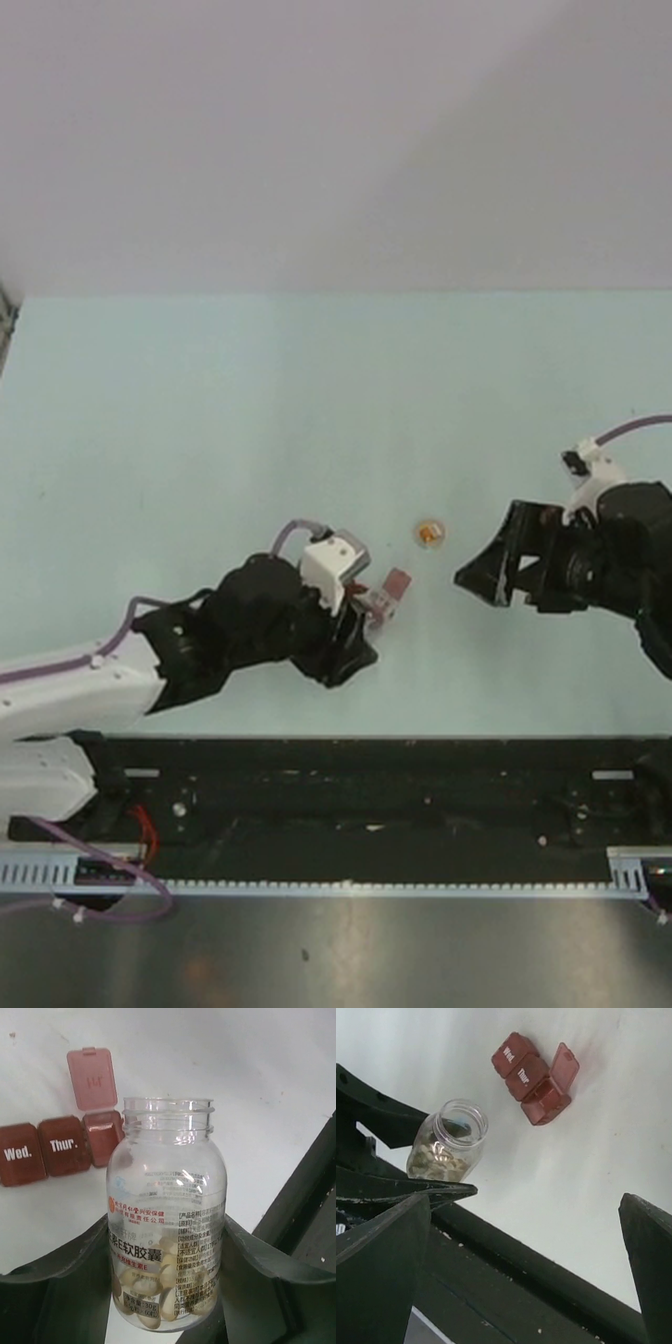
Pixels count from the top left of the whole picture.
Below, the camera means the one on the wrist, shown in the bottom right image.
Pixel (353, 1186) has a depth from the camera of 0.235 m.
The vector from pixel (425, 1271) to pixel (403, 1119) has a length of 0.251 m.
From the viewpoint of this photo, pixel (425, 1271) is 0.474 m away.
